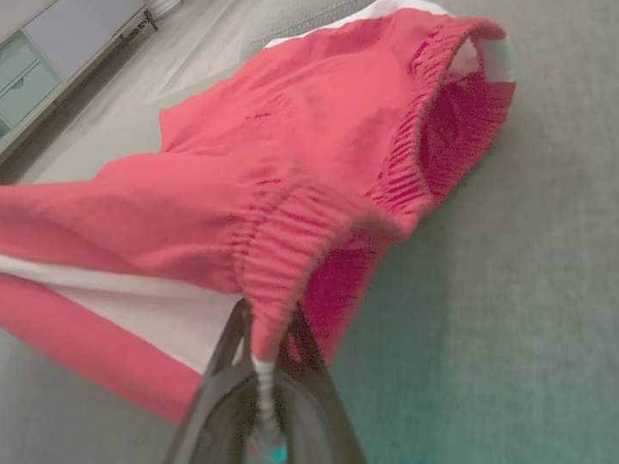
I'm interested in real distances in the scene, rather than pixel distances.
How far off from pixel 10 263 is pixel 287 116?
6.13 inches

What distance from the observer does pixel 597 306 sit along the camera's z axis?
13.4 centimetres

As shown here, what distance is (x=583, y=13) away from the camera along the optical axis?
231 mm

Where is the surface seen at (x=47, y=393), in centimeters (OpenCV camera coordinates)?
(-15.2, 9.3, 22.4)

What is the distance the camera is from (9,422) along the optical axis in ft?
0.740

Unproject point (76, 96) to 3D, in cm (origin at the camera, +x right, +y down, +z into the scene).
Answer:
(-148.8, -87.2, 266.3)

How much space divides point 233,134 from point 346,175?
122 millimetres

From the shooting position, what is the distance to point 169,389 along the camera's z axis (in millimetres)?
137

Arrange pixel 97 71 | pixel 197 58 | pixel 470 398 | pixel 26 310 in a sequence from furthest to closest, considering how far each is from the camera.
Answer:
pixel 97 71
pixel 197 58
pixel 26 310
pixel 470 398

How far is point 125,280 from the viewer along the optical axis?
5.69 inches

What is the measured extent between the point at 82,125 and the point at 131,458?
2376 mm

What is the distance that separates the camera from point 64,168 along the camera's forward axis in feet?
1.611

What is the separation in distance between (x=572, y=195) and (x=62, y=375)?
262 millimetres

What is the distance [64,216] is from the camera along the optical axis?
0.149 m

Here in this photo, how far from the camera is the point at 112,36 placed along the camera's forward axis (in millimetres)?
2642

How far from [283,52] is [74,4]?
270.0 centimetres

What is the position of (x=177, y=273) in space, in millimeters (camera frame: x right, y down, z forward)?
(-41, 13, 128)

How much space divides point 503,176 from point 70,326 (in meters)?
0.180

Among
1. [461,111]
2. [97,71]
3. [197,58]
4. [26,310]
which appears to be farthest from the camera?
[97,71]

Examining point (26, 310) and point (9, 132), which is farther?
point (9, 132)

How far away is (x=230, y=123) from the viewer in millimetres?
288

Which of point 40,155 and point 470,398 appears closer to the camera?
point 470,398

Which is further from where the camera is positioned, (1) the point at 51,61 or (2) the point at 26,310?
(1) the point at 51,61
